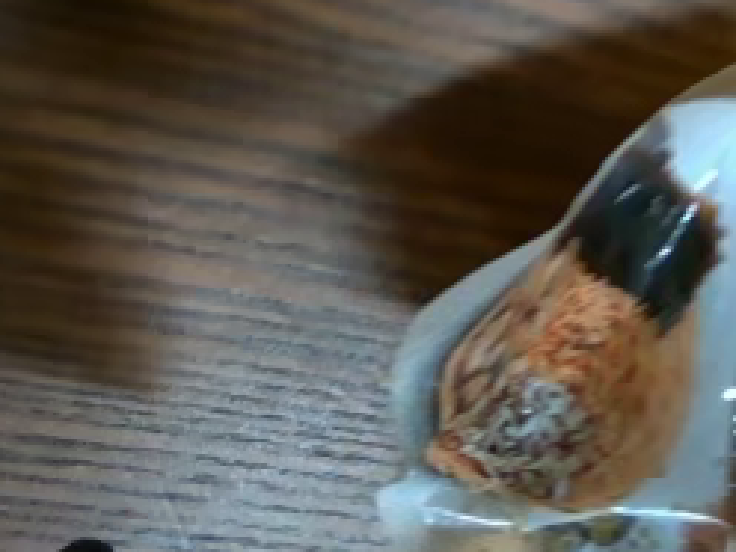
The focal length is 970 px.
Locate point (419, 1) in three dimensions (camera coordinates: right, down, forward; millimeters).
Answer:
(6, -29, 103)

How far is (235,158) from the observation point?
0.109 metres

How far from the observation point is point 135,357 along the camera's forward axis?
11.7 cm

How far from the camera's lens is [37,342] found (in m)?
0.116

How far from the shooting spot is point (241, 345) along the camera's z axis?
0.118 metres

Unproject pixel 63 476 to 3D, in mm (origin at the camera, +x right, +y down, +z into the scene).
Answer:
(-35, 24, 123)

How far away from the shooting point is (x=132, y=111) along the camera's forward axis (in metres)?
0.106

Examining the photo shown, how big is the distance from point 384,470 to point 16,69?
0.063 metres

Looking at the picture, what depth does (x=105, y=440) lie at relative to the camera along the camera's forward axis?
0.121 metres

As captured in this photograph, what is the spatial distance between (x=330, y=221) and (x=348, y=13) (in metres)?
0.023

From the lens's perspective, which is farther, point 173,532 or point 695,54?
point 173,532

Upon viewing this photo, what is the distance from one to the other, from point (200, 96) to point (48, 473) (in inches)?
1.96

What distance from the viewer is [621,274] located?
9.2cm

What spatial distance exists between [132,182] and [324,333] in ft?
0.091

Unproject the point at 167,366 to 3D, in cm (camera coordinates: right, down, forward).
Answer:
(-2.3, 1.0, 11.8)

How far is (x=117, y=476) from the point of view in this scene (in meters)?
0.123

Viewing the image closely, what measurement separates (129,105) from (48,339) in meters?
0.029

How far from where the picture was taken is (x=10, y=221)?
0.110m

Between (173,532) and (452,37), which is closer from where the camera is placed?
(452,37)
